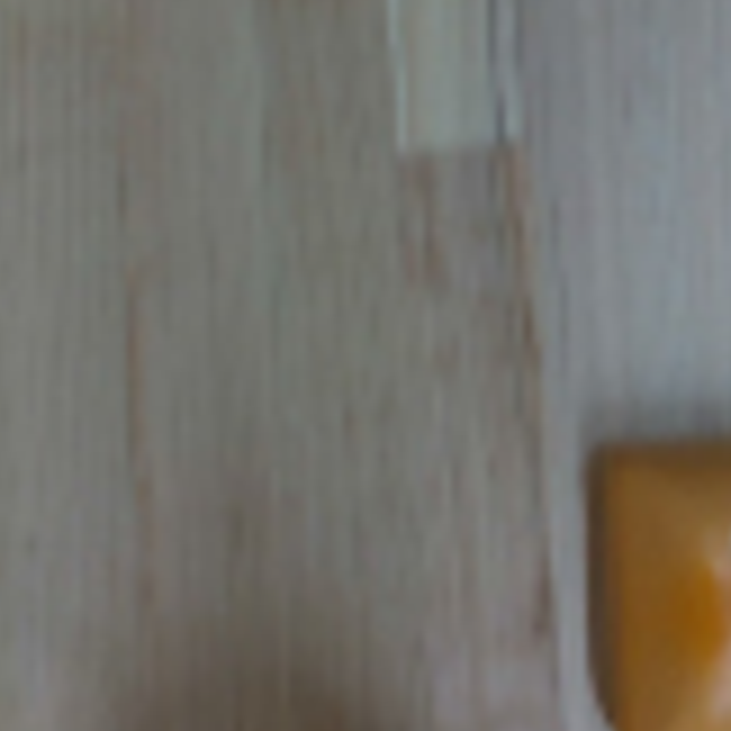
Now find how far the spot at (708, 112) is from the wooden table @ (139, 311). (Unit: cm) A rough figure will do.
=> They're about 14 cm apart.
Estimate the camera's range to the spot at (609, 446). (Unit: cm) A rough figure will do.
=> Maybe 28 cm.
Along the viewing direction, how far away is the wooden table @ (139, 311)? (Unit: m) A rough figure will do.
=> The camera is 0.28 m from the wooden table @ (139, 311).
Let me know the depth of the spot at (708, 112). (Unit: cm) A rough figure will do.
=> Maybe 27 cm.
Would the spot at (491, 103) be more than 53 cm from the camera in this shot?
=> No
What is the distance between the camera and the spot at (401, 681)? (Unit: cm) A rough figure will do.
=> Roughly 28 cm.
